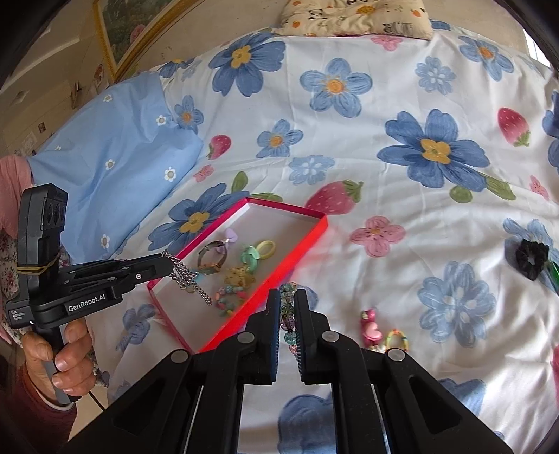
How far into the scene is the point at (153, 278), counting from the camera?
Around 0.174m.
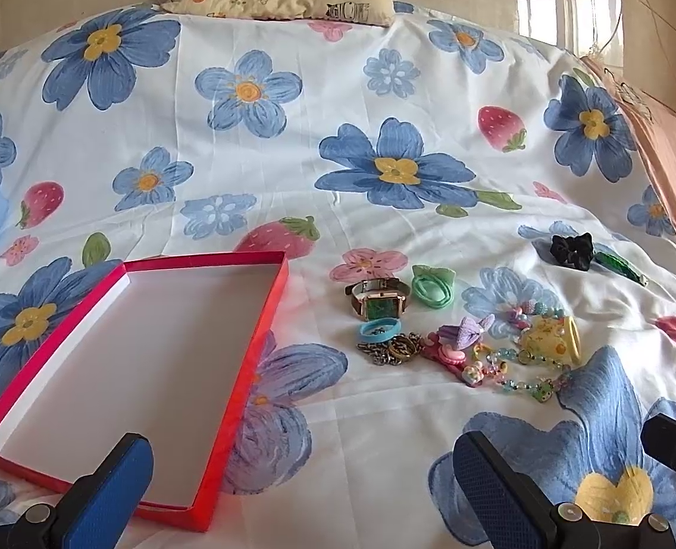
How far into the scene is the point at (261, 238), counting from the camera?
Around 0.472m.
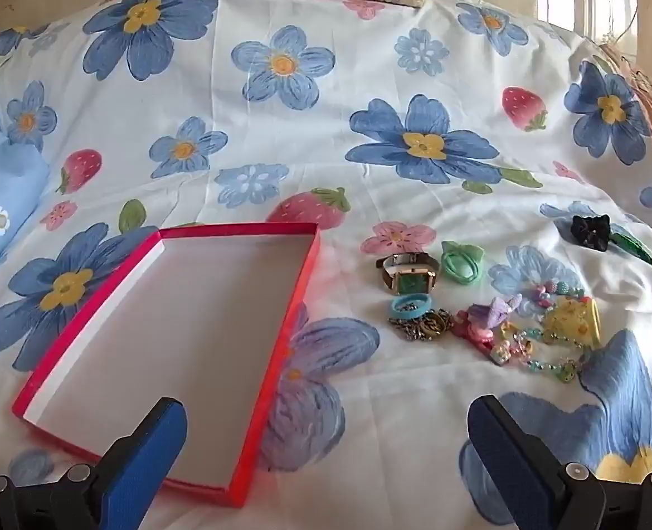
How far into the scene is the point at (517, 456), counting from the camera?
Around 0.068m.
